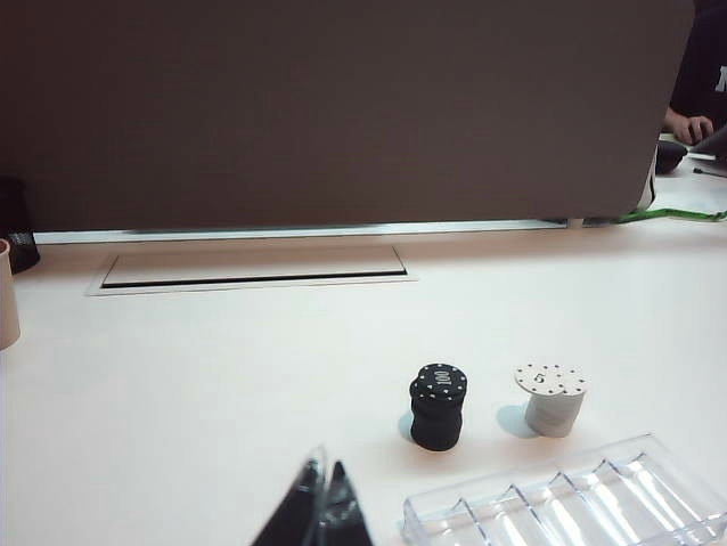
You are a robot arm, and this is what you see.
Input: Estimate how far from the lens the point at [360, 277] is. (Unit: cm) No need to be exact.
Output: Roughly 66cm from the viewpoint.
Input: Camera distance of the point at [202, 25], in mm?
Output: The depth is 599mm.
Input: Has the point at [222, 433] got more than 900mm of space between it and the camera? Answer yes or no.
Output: No
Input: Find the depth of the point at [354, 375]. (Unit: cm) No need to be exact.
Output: 48cm from the camera.
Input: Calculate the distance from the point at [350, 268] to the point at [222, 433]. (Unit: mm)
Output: That's roughly 317mm.
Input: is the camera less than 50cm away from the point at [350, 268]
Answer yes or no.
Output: No
